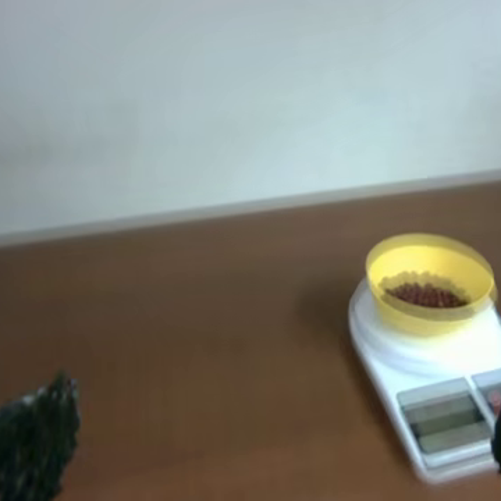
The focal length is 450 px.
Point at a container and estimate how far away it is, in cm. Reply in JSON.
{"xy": [422, 258], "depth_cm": 48.3}
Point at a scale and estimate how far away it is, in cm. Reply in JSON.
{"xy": [443, 377], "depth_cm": 41.0}
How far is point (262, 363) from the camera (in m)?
0.46
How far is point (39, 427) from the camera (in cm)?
8.0
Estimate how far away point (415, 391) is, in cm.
39.9
